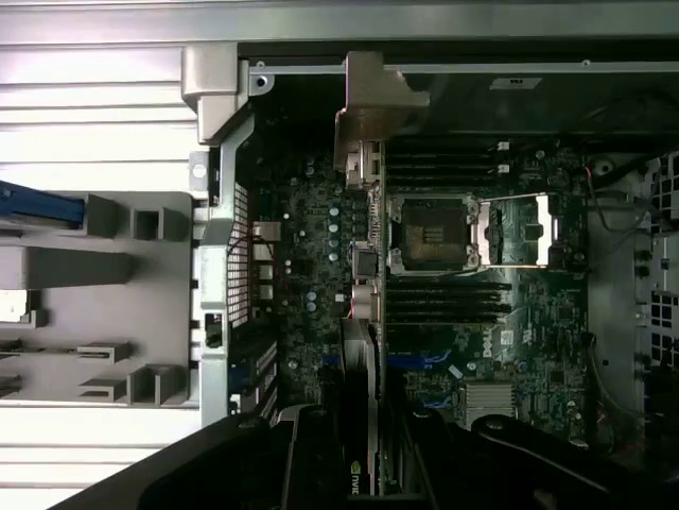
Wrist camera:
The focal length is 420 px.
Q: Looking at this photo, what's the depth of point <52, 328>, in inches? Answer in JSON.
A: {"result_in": 16.0}
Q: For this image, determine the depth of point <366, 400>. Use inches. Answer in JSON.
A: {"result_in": 5.3}
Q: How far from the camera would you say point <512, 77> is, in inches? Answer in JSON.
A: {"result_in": 10.1}
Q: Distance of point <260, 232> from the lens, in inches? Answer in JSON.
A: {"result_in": 14.2}
